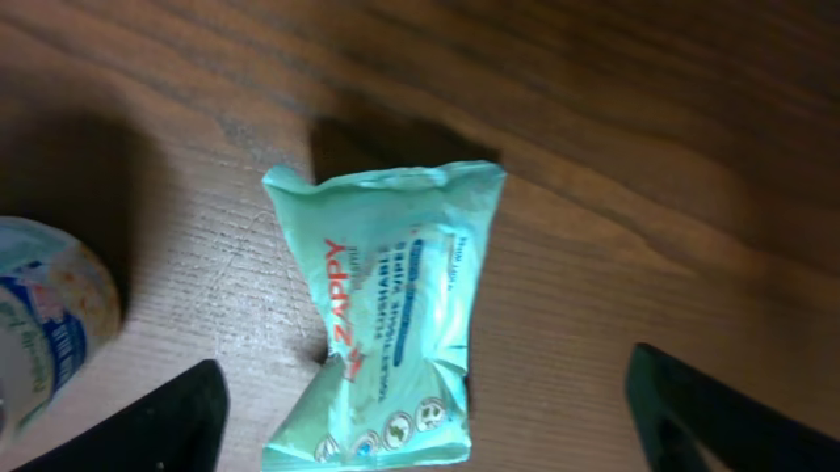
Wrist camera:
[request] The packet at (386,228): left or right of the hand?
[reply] left
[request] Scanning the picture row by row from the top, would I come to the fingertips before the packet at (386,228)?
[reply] no
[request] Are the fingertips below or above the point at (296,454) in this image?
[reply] above
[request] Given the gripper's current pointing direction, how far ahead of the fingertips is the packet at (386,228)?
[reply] approx. 0.057 m
